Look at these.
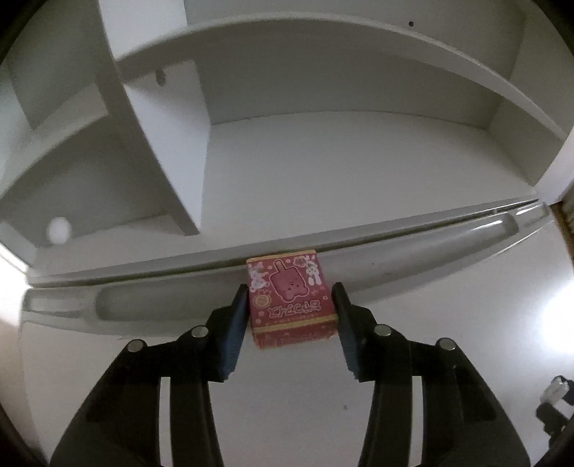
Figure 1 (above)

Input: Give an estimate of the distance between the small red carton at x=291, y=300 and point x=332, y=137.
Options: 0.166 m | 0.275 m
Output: 0.166 m
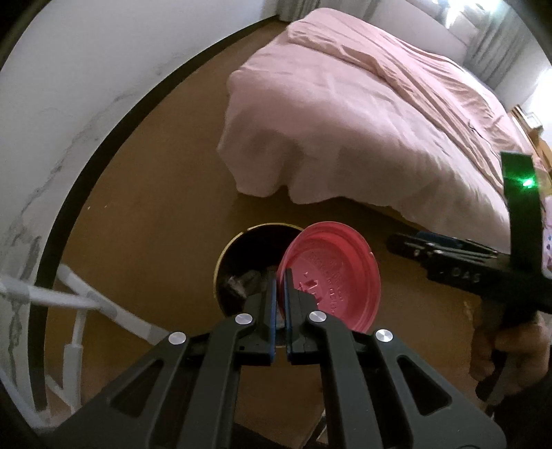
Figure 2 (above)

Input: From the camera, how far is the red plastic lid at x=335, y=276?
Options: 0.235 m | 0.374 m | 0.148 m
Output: 0.148 m
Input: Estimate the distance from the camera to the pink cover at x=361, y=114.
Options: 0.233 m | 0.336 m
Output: 0.336 m
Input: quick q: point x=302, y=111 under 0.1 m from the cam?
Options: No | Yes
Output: No
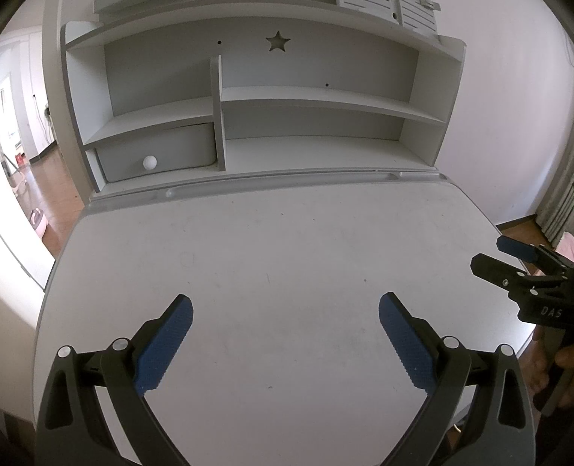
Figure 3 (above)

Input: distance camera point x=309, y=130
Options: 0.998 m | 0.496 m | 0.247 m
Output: 0.496 m
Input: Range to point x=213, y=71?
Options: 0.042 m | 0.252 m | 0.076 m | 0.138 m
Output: 0.252 m
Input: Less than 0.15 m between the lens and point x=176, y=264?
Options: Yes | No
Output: No
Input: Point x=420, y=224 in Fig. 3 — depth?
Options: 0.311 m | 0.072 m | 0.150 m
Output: 0.311 m
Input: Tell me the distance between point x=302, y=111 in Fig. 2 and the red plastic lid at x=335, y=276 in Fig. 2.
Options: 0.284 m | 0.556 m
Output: 0.284 m
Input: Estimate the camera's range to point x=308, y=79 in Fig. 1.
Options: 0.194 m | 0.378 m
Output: 0.194 m
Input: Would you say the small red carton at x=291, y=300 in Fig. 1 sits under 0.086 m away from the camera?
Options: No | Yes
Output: No
